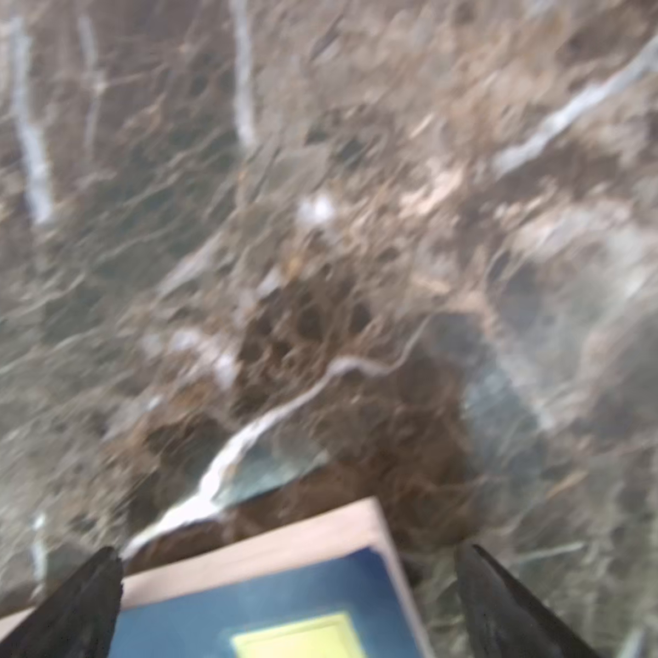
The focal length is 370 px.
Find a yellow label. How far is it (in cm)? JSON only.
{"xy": [294, 637], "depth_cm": 9.3}
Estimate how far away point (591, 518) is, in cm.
9.6
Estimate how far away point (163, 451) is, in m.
0.100
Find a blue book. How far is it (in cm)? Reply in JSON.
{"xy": [265, 603], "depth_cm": 9.2}
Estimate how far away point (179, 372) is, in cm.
9.5
